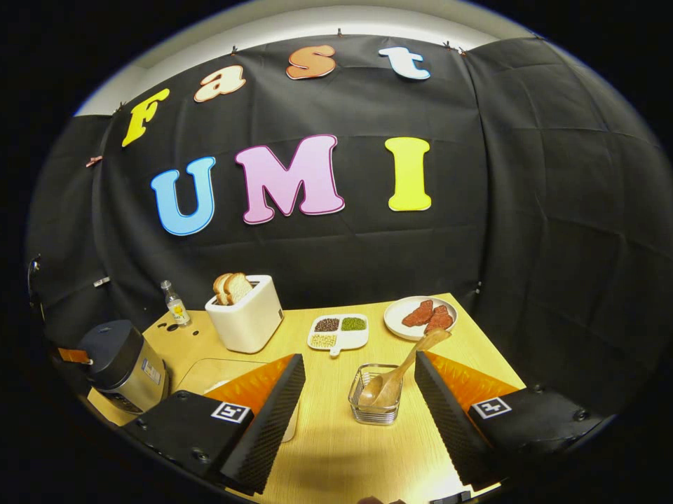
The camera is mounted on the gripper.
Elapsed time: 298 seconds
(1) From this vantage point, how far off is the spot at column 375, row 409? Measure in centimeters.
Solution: 24.1 cm
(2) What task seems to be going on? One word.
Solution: Cooking
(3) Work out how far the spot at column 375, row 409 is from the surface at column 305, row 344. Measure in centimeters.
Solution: 32.1 cm
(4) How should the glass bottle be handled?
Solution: Grip it gently around the body and keep it upright so it doesn't tip or break.
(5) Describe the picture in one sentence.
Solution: A fisheye view shows two black and orange gripper fingers over a wooden table with a toaster holding bread, a divided dish, a glass container with a wooden spoon and a plate of reddish-brown food, in front of a black curtain with colorful letters reading "Fast UMI".
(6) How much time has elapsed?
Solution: 298 seconds
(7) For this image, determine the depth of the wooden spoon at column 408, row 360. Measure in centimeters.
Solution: 27.7 cm
